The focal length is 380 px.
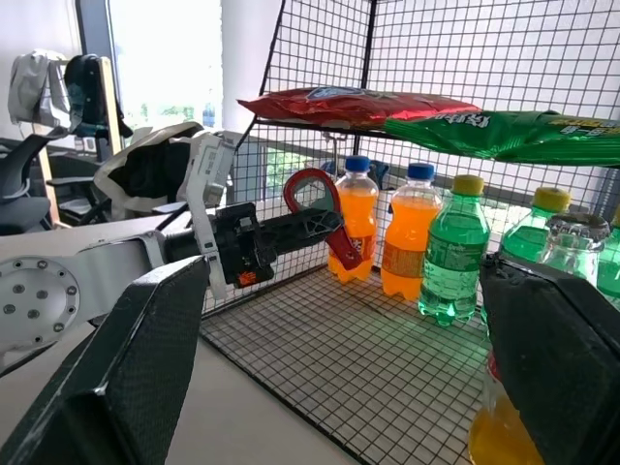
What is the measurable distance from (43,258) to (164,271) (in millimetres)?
214

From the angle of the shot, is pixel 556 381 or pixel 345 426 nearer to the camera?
pixel 556 381

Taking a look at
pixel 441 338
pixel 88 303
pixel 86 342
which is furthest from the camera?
pixel 441 338

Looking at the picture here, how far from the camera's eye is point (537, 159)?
0.678 ft

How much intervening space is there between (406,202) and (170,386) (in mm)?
386

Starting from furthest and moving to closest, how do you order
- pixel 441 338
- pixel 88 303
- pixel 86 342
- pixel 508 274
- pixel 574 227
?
pixel 441 338
pixel 88 303
pixel 574 227
pixel 508 274
pixel 86 342

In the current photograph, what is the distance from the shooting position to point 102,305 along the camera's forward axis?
0.265m

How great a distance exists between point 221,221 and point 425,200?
234mm

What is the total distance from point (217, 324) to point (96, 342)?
1.134 feet

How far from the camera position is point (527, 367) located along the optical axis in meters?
0.077

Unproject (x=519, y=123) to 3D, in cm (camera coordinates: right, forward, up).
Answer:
(12.6, 22.2, 6.4)

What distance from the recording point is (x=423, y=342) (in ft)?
1.231

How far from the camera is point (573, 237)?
0.201 m

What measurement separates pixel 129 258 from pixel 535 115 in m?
0.284

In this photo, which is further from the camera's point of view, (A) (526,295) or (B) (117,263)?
(B) (117,263)

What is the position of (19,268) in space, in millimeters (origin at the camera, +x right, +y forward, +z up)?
(-181, 240, -23)

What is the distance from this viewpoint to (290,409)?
0.970ft

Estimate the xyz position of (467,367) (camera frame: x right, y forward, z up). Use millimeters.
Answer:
(147, 343, -123)

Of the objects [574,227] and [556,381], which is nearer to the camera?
[556,381]

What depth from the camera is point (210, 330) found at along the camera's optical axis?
0.383 meters

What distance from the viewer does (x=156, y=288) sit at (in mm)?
74

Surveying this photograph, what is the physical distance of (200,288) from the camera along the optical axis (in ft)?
0.316

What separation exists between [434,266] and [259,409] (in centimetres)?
21.5
